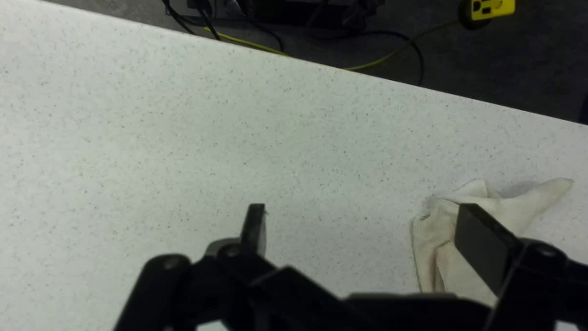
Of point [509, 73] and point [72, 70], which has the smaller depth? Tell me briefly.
Point [72, 70] is nearer.

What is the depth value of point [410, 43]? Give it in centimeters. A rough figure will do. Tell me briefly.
Approximately 120 cm.

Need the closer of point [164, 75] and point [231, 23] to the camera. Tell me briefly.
That's point [164, 75].

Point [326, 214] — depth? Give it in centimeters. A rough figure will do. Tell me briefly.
About 38 cm from the camera.

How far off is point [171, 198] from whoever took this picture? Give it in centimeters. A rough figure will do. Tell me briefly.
37 cm from the camera.

